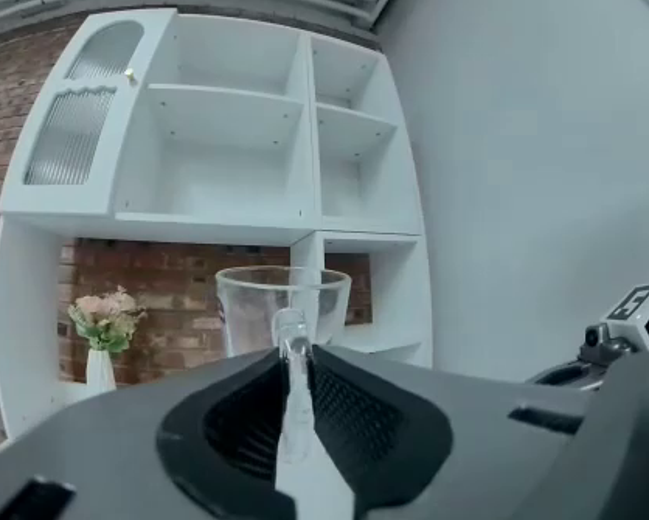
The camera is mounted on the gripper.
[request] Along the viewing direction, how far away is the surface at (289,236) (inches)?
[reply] It's roughly 21.1 in from the lens.
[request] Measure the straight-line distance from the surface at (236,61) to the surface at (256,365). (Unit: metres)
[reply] Just about 0.911 m.
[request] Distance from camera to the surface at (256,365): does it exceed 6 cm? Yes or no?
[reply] Yes.
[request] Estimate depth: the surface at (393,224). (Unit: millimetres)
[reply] The depth is 554 mm.
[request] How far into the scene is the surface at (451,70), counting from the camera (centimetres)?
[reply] Looks like 75.4 cm.
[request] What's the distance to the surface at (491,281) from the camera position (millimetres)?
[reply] That's 729 mm.
